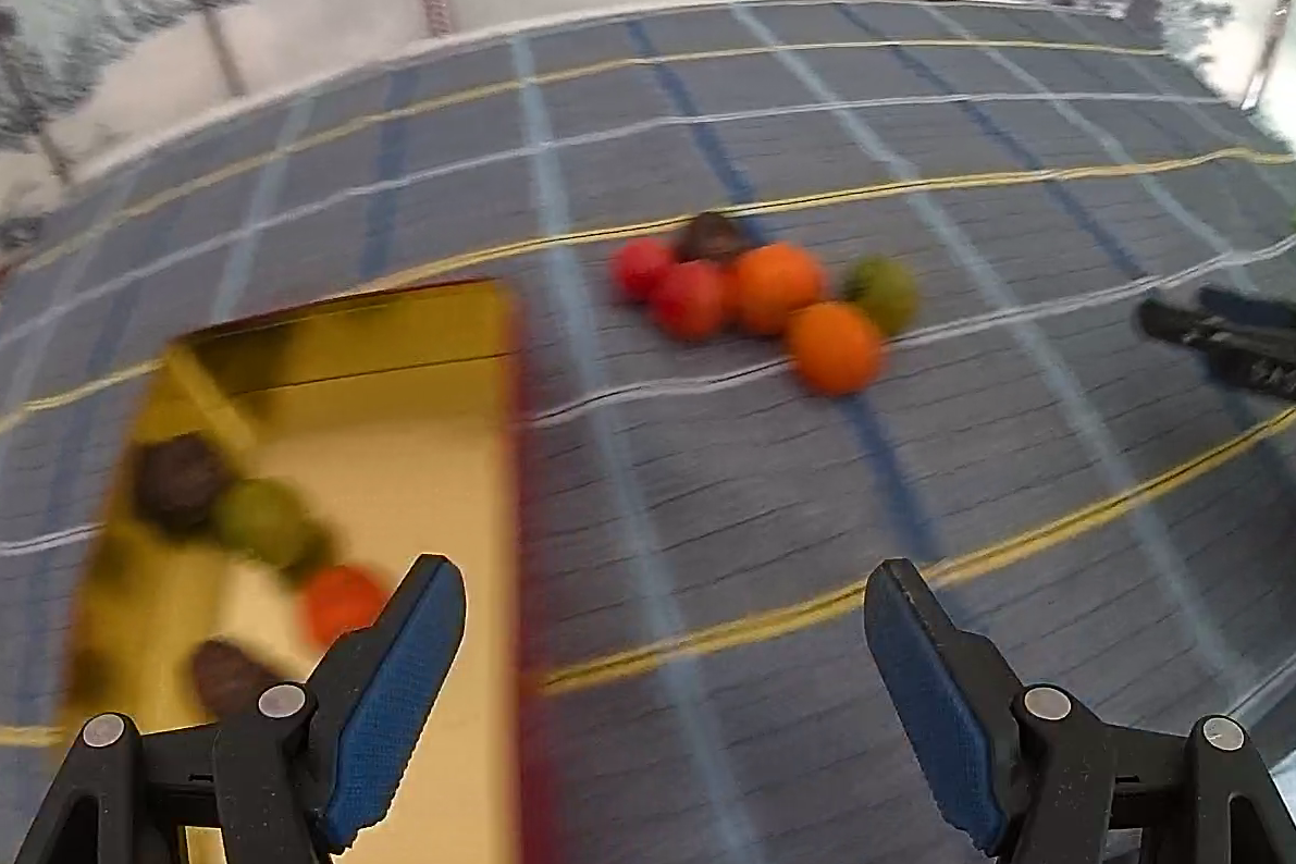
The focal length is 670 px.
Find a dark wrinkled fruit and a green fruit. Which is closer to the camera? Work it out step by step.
Dark wrinkled fruit: at (715, 237), depth ≈ 30.2 cm
Green fruit: at (878, 282), depth ≈ 27.3 cm
Depths: 27.3 < 30.2
Answer: green fruit
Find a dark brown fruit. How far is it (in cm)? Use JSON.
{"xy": [232, 679], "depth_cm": 18.0}
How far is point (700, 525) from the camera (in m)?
0.24
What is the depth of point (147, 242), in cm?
39.8
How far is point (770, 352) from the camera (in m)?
0.29
